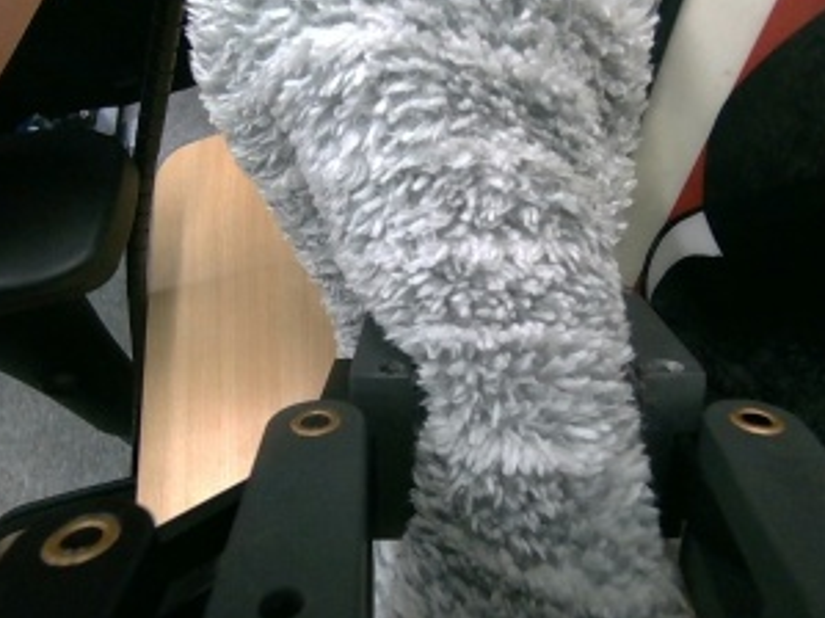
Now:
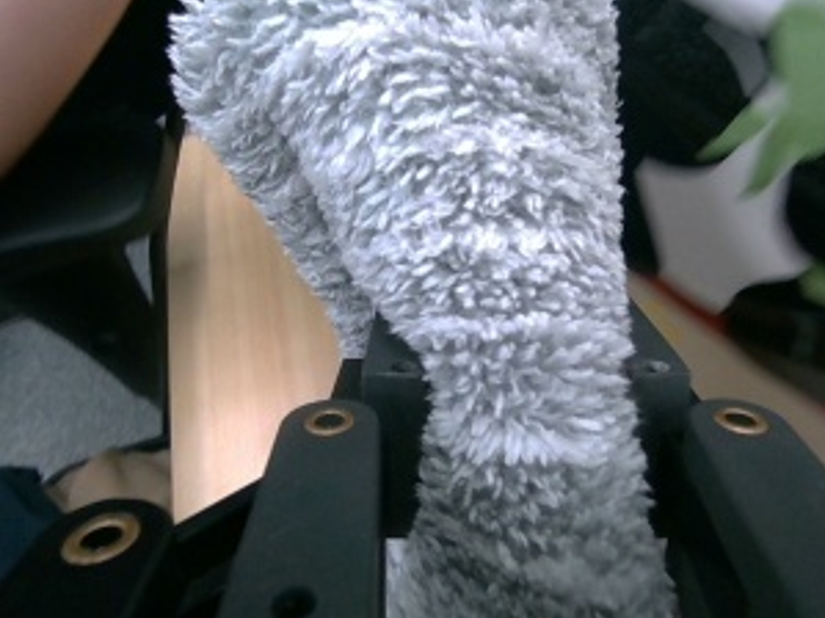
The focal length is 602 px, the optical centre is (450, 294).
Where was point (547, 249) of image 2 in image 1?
moved
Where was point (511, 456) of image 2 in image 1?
moved
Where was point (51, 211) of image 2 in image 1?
out of view
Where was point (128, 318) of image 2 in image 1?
[89, 359]
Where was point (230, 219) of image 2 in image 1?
[215, 250]
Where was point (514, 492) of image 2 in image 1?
moved
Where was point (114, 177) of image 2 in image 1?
[60, 216]
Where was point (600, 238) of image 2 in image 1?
moved
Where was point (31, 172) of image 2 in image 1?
out of view
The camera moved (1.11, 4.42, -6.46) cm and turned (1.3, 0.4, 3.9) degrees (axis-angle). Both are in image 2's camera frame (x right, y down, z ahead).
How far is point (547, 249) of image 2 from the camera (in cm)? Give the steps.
Same point in image 1: it moved, so can't triangulate
Estimated depth: about 7.7 cm
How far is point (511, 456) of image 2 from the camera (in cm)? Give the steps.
Same point in image 1: it moved, so can't triangulate
Estimated depth: about 7.4 cm
